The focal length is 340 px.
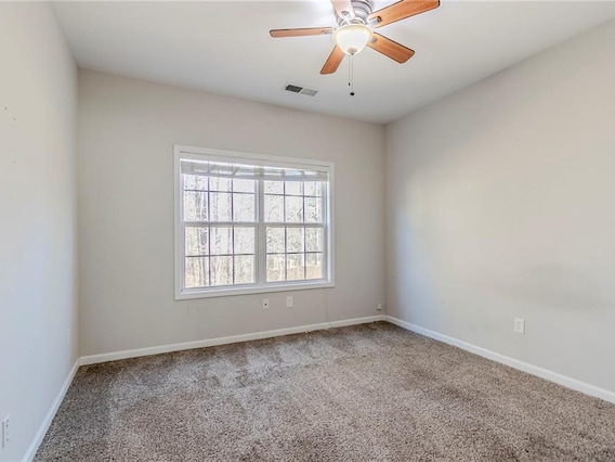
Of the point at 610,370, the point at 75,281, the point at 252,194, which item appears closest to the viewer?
the point at 610,370

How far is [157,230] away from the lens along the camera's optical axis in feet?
11.6

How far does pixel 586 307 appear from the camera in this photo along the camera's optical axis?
2.51 m

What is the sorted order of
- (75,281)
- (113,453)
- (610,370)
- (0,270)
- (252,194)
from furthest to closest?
(252,194) > (75,281) > (610,370) > (113,453) > (0,270)

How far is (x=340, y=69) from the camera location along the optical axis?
316 centimetres

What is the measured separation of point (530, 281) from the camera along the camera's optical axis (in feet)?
9.50

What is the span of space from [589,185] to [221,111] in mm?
3461

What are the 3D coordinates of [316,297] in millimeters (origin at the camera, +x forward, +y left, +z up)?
(4307, -120, -834)

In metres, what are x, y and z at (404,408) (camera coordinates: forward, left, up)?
(2.35, -0.67, -1.22)

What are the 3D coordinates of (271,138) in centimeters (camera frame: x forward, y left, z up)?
(406, 42, 109)

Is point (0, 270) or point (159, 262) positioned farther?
point (159, 262)

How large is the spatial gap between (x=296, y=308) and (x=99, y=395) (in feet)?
6.98

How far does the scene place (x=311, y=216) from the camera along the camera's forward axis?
14.5 feet

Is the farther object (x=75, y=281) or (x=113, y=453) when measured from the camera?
(x=75, y=281)

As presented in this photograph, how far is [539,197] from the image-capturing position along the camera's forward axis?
2.81 m

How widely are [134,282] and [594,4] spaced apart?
4.29m

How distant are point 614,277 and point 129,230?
4.06 metres

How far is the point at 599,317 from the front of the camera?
2436 millimetres

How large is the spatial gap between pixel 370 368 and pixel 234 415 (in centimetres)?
130

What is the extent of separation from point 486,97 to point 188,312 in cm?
369

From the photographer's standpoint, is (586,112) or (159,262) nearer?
(586,112)

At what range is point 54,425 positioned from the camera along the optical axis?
2244 mm

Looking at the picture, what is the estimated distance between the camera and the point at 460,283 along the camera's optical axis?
3557 millimetres
